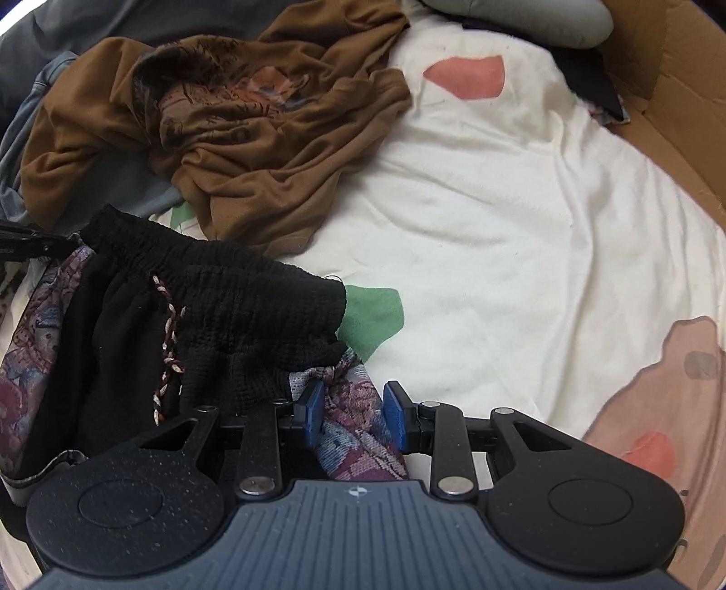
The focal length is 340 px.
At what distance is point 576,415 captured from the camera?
14.2cm

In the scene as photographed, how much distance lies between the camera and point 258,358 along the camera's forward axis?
14.3 cm

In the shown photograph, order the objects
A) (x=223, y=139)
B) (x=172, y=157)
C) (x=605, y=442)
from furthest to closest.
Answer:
(x=172, y=157), (x=223, y=139), (x=605, y=442)

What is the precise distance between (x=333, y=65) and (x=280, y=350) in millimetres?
284

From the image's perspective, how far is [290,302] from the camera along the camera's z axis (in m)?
0.147

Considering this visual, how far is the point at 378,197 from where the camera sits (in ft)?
0.784

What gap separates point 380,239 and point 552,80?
0.228 meters

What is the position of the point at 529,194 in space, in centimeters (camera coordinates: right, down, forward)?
(12.1, -8.2, 21.0)

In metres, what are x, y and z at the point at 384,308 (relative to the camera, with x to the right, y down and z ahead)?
(0.014, 0.000, 0.197)

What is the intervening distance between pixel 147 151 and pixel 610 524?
411 mm

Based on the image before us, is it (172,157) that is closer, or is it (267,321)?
(267,321)

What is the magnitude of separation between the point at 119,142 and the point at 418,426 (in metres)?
0.361

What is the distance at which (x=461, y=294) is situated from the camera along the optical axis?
0.191 metres

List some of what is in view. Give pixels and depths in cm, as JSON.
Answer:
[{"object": "cream sheet", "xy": [499, 218], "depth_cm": 20.8}]

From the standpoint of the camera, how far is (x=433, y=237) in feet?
0.708

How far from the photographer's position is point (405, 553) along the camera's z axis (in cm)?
4.1

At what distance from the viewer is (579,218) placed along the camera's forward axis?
0.623 ft

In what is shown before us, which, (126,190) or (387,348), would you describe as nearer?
(387,348)
